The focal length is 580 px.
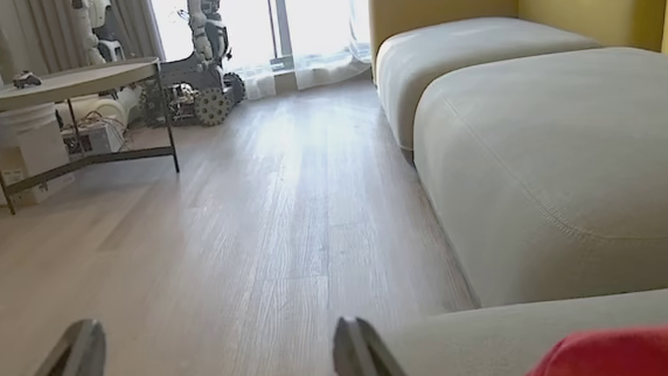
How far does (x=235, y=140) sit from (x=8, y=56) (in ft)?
4.063

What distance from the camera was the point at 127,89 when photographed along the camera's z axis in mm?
3473

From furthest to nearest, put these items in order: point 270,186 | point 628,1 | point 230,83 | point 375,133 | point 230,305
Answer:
point 230,83, point 375,133, point 270,186, point 628,1, point 230,305

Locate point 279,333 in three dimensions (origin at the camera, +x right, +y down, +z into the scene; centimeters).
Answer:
(-10.7, 29.2, 115.0)

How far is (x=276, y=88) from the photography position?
12.478 ft

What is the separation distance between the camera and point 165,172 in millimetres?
2458

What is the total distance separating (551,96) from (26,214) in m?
1.909

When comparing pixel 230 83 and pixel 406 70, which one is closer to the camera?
pixel 406 70

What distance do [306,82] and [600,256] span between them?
3.231 metres

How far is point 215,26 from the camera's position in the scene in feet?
10.914

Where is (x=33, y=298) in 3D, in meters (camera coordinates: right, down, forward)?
(-0.806, 0.295, 1.435)

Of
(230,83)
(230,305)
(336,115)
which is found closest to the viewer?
(230,305)

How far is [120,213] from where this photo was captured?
79.04 inches

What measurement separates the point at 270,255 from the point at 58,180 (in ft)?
4.715

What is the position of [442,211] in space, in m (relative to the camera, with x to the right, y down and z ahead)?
(0.217, 0.053, 1.278)

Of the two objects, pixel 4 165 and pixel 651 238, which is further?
pixel 4 165

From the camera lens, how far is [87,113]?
112.46 inches

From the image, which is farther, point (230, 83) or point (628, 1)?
point (230, 83)

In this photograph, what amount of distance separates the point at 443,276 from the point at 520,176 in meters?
0.469

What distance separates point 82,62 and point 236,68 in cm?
100.6

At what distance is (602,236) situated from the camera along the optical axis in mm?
696

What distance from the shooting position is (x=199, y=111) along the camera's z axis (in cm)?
326.0

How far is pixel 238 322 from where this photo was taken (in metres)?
1.209
